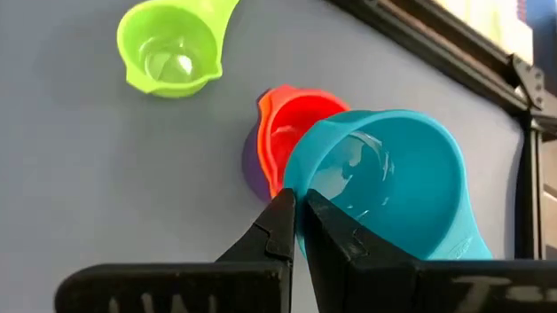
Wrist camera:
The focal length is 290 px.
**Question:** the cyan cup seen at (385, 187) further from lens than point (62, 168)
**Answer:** no

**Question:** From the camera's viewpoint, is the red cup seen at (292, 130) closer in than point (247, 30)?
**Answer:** yes

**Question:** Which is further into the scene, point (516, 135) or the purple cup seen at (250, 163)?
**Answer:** point (516, 135)

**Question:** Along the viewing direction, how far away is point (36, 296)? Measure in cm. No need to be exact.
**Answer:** 16 centimetres

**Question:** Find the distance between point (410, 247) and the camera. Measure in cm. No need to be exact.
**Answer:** 13 centimetres

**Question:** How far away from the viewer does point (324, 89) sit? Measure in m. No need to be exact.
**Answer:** 0.27 metres

